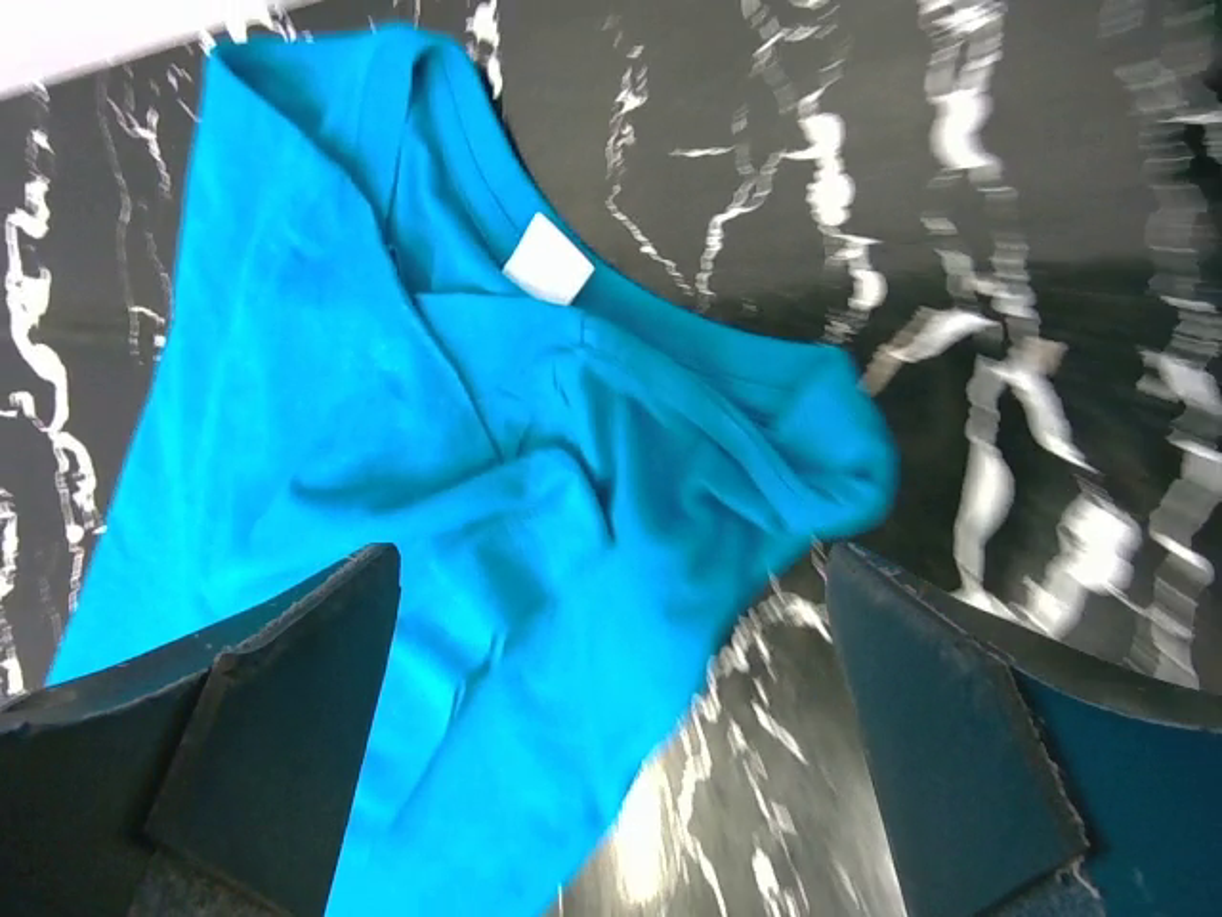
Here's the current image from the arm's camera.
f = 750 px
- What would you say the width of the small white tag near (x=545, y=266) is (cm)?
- Approx. 2.4 cm.
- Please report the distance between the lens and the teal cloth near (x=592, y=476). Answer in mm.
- Approx. 210 mm.
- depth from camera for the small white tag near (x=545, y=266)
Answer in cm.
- Approx. 22.3 cm.
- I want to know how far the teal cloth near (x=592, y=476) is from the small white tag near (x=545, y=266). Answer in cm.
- Approx. 6.5 cm.
